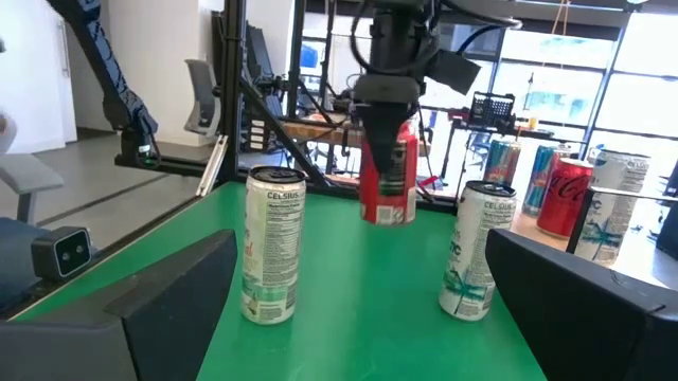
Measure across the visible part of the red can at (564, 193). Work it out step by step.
Real size ≈ 12.6 cm
Opposite edges: (551, 234), (576, 160)
Size in the image = √((576 - 551)² + (234 - 160)²) = 78 px
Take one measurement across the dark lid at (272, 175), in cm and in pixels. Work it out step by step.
Real size ≈ 5.1 cm
Opposite edges: (250, 175), (303, 175)
Size in the image = 303 - 250 = 53 px
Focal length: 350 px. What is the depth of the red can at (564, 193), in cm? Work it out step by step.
Depth = focal length · real size / size in the image = 350 · 12.6 / 78 = 56.5 cm
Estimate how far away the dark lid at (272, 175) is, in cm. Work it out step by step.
Depth = focal length · real size / size in the image = 350 · 5.1 / 53 = 33.7 cm
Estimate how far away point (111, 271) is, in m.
0.441
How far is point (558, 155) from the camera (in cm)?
57.2
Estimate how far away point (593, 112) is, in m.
3.777
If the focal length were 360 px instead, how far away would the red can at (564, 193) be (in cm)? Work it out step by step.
Depth = focal length · real size / size in the image = 360 · 12.6 / 78 = 58.2 cm
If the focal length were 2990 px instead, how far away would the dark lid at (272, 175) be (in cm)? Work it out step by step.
Depth = focal length · real size / size in the image = 2990 · 5.1 / 53 = 287.7 cm
